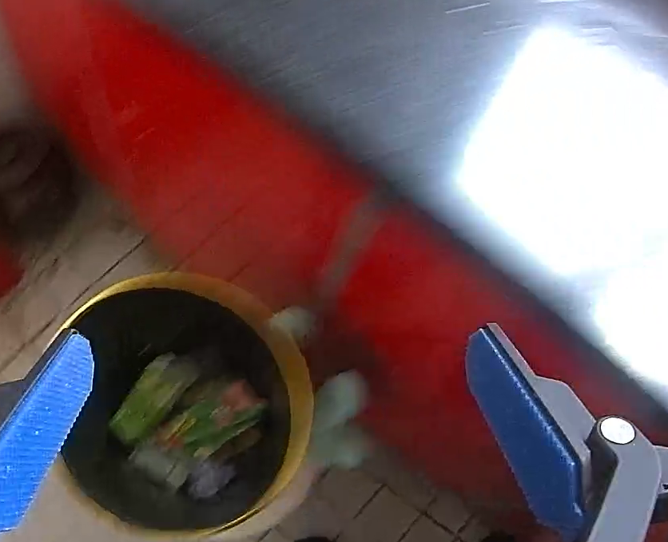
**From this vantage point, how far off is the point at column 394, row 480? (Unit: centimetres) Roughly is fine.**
Approximately 90 centimeters.

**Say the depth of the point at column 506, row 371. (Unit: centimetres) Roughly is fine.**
Approximately 10 centimeters.

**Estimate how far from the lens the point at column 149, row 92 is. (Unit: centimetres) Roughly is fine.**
Approximately 42 centimeters.

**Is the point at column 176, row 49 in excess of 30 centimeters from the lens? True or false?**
False.

